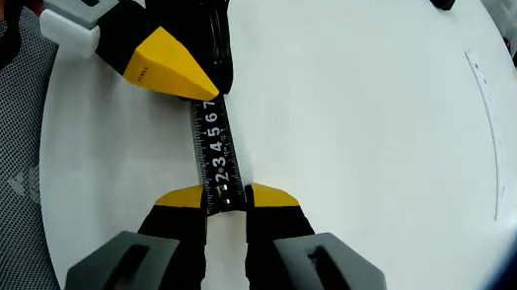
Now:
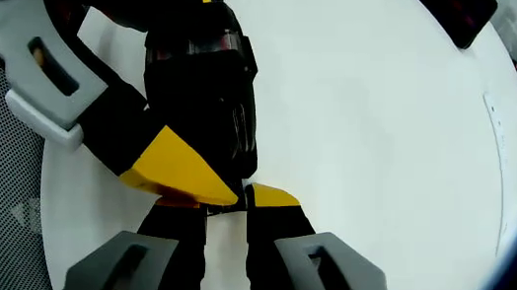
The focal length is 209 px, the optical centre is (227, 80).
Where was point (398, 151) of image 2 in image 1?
[377, 86]
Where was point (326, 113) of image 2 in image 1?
[304, 49]
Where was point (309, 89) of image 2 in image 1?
[287, 29]
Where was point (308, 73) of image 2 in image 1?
[286, 17]
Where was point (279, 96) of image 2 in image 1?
[260, 35]
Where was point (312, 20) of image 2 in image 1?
out of view
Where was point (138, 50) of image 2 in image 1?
hidden
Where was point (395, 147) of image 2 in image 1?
[374, 83]
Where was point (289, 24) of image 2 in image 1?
out of view
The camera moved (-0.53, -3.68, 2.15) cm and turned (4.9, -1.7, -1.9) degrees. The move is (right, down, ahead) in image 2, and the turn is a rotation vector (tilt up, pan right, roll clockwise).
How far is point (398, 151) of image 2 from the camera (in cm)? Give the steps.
Match in image 1: (377, 86)
Lens distortion: too large to triangulate
Estimated depth ≈ 12.6 cm
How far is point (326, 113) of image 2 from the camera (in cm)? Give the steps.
Match in image 1: (304, 49)
Lens distortion: too large to triangulate
Estimated depth ≈ 15.3 cm
